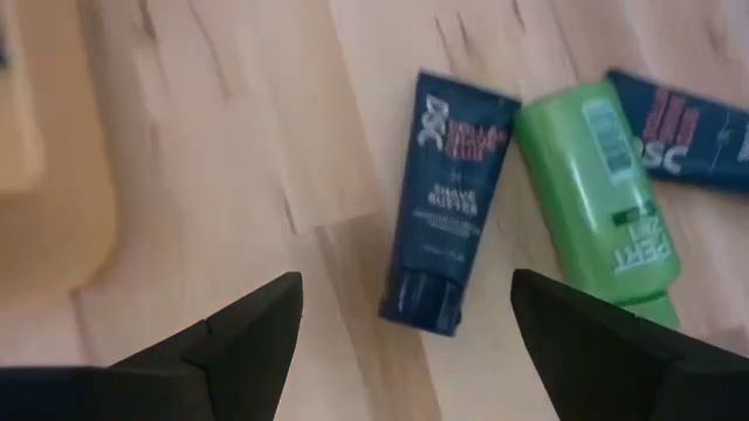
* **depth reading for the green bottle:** 13 cm.
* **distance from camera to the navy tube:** 14 cm.
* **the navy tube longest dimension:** 9 cm.
